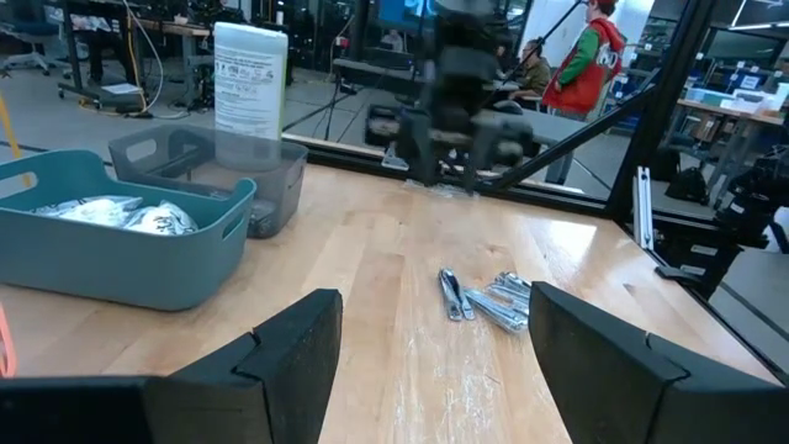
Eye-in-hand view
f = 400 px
Input: Along the tool's pointing axis, how far past the tip is the teal bin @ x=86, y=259? (Unit: centimeters)
Output: 17.1 centimeters.
Input: What's the horizontal offset of the teal bin from the tool tip in this view? (Unit: centimeters)
Output: 24.2 centimeters to the left.
